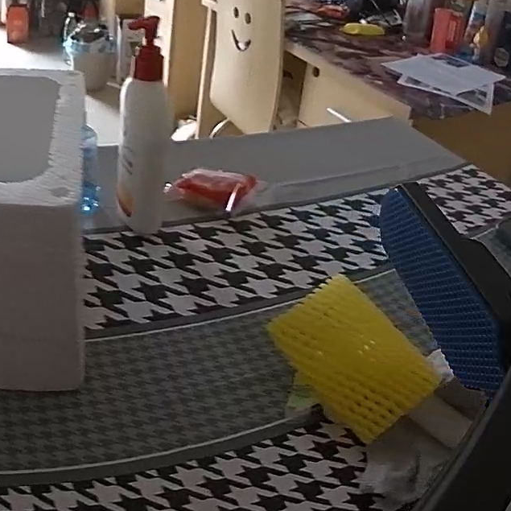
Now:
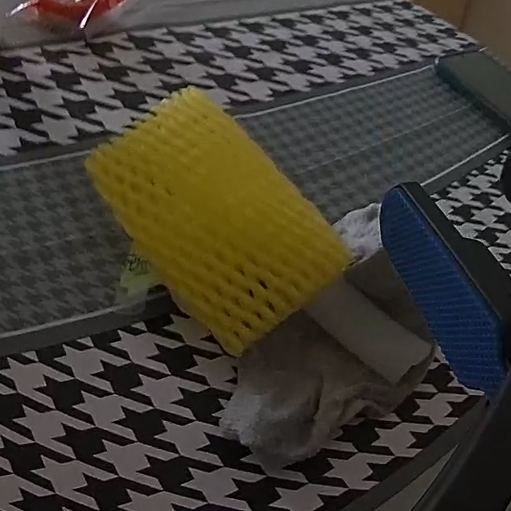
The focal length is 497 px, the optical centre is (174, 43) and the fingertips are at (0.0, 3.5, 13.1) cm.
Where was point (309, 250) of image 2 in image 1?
[415, 377]
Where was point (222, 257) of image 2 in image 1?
[362, 384]
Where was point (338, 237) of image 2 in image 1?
[431, 368]
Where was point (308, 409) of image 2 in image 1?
[412, 472]
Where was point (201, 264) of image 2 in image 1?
[349, 389]
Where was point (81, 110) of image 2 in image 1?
[237, 280]
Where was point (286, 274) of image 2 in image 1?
[401, 392]
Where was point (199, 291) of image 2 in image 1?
[348, 405]
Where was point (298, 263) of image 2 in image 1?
[409, 385]
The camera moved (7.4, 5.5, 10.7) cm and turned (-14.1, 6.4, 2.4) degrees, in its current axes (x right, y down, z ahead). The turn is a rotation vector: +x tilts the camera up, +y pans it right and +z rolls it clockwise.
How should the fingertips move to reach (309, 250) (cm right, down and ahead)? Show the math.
Match in image 1: (415, 377)
Lens distortion: too large to triangulate
Depth ≈ 18.1 cm
Right of the camera ≈ 5.4 cm
Down from the camera ≈ 8.3 cm
Offset = (right, down, depth) - fingertips = (5.4, 8.3, 18.1) - (0.0, 3.5, 13.1) = (5.4, 4.8, 5.0) cm
Between the fingers? no
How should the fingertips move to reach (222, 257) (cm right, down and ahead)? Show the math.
Match in image 1: (362, 384)
Lens distortion: too large to triangulate
Depth ≈ 18.3 cm
Right of the camera ≈ 1.9 cm
Down from the camera ≈ 8.5 cm
Offset = (right, down, depth) - fingertips = (1.9, 8.5, 18.3) - (0.0, 3.5, 13.1) = (1.9, 5.0, 5.2) cm
Between the fingers? no
